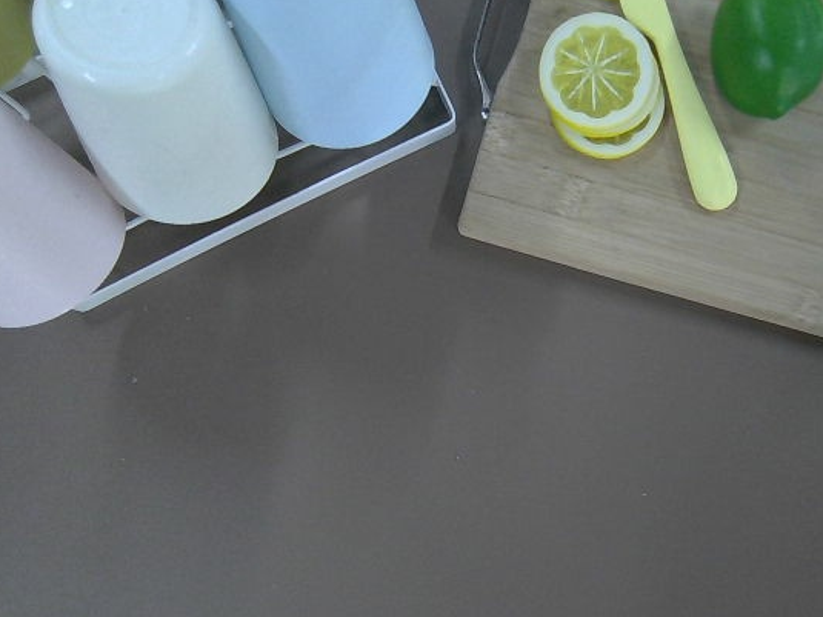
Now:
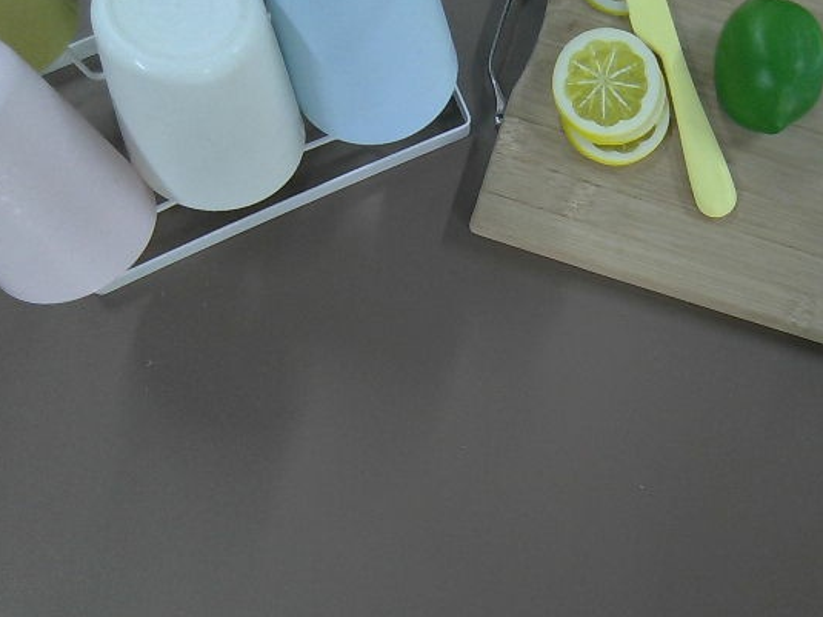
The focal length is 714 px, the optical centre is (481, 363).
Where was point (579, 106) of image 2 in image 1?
[567, 98]
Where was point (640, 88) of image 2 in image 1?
[632, 75]
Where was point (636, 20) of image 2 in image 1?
[626, 3]
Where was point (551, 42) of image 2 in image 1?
[537, 30]
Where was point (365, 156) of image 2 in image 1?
[344, 159]
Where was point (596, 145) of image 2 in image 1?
[587, 138]
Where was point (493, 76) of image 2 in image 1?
[478, 69]
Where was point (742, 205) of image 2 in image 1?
[743, 196]
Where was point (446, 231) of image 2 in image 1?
[434, 233]
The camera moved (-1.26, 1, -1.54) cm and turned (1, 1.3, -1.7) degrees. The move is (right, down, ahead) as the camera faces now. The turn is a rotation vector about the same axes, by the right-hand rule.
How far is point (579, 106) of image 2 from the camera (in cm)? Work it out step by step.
Match in image 1: (567, 98)
Lens distortion: small
Without the rotation = (567, 98) rotated by (-1, -1.3, 1.7) degrees = (558, 115)
Shift in x = 558 - 579 = -21 px
Pixels from centre = 558 - 481 = 77 px
Depth = (focal length × move right - pixels from centre × move ahead) / shift = (714 × (-1.26) - 77 × (-1.54)) / (-21) = (-899.64 - (-118.58)) / (-21) = -781.06 / (-21) = 37.2 cm
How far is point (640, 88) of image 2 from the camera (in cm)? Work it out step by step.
Match in image 1: (632, 75)
Lens distortion: small
Without the rotation = (632, 75) rotated by (-1, -1.3, 1.7) degrees = (622, 95)
Shift in x = 622 - 640 = -18 px
Pixels from centre = 622 - 481 = 141 px
Depth = (focal length × move right - pixels from centre × move ahead) / shift = (714 × (-1.26) - 141 × (-1.54)) / (-18) = (-899.64 - (-217.14)) / (-18) = -682.5 / (-18) = 37.9 cm
